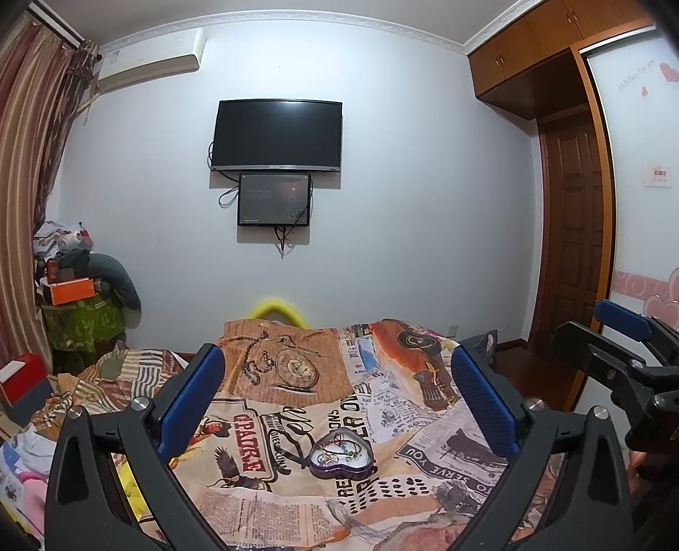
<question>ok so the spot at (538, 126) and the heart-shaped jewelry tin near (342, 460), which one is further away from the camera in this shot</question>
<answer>the spot at (538, 126)</answer>
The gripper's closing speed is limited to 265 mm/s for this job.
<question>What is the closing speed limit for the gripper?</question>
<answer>265 mm/s</answer>
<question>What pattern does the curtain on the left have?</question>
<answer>Vertical stripes</answer>
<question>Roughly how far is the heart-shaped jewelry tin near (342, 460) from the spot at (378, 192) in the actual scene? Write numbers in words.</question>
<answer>one hundred forty-seven centimetres</answer>
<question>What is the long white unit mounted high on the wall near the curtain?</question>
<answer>An air conditioner</answer>
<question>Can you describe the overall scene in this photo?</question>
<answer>This is a bedroom seen from behind a gripper with dark arms and blue pads, facing a bed with a printed cover. Two dark screens hang on a pale wall, with an air conditioner at the upper left and a striped curtain beside it. On the right are wooden cabinets, a brown door and a white panel with pink hearts.</answer>
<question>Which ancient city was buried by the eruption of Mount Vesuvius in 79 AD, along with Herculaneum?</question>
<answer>Pompeii was buried by that eruption along with Herculaneum.</answer>
